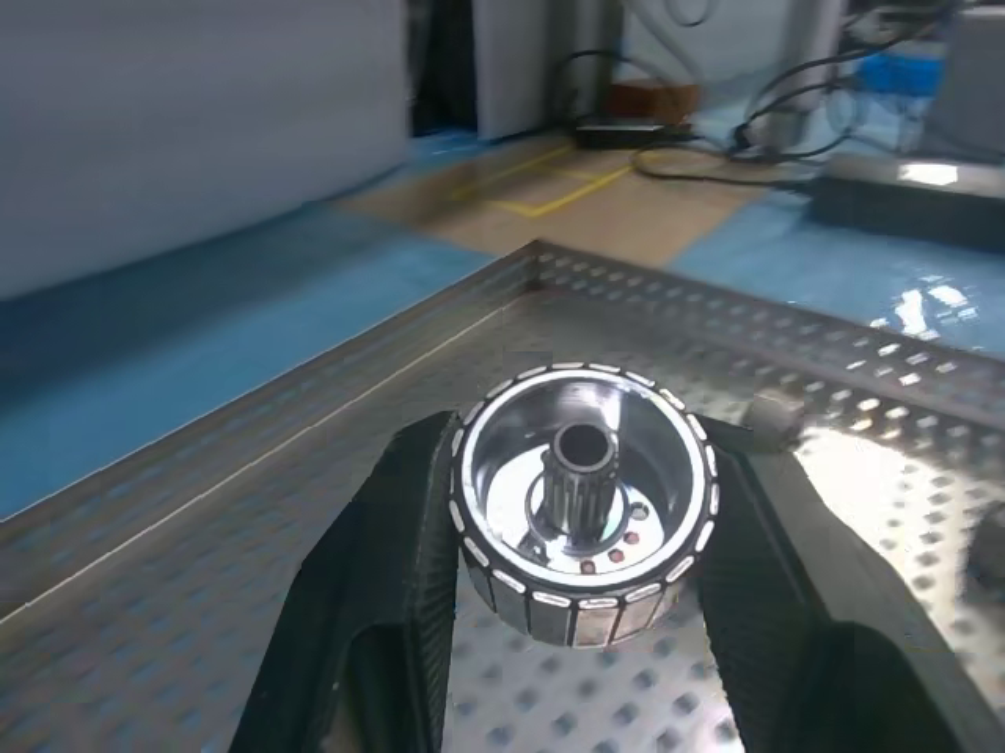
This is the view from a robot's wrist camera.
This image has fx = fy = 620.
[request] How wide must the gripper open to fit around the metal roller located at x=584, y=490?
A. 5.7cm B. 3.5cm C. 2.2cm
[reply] B. 3.5cm
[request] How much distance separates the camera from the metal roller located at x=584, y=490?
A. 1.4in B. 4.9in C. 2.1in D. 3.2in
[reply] D. 3.2in
